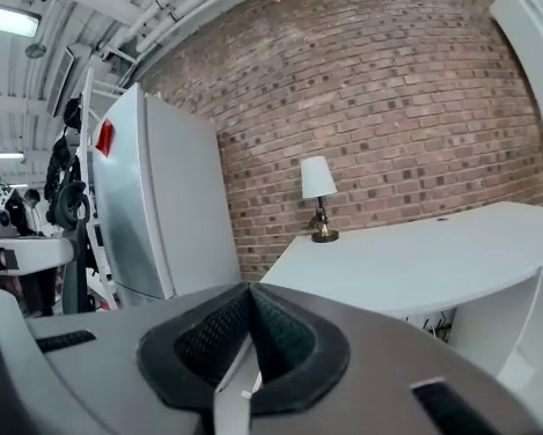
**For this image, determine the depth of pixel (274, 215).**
~104.0cm

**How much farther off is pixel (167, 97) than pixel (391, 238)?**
~47.2cm

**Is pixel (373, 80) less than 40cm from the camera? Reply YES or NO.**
NO

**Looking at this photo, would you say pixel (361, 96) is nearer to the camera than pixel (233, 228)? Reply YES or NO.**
YES

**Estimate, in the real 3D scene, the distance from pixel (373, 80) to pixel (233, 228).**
~122.3cm

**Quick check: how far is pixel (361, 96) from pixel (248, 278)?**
~130.2cm

